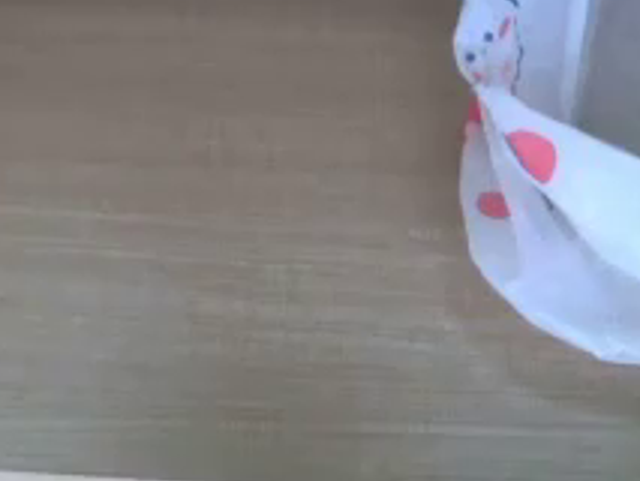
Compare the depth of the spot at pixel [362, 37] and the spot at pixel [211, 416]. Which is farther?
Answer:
Looks like the spot at pixel [362, 37].
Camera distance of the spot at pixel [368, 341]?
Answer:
It's roughly 44.9 centimeters from the lens.
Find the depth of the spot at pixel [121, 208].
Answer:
The depth is 47.6 centimeters.
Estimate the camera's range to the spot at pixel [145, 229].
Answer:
Looks like 47.2 centimeters.
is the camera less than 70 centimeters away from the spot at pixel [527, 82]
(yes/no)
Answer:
yes
